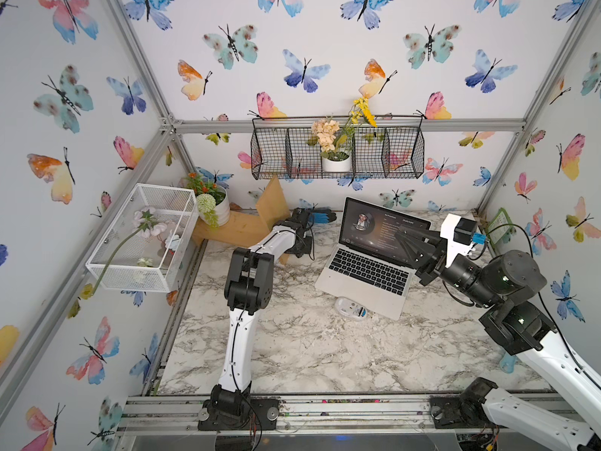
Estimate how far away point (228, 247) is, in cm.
110.7
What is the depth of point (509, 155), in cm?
103.5
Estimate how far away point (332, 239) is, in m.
1.14
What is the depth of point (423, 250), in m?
0.50
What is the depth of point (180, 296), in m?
1.03
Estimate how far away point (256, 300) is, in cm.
62.7
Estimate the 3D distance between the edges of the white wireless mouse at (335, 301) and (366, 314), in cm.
10.8
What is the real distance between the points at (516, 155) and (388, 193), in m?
0.47
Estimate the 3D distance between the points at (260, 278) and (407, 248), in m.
0.32
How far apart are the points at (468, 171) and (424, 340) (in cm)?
67.0
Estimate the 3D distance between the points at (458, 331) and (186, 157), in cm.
110.6
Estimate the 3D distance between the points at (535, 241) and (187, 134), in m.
1.23
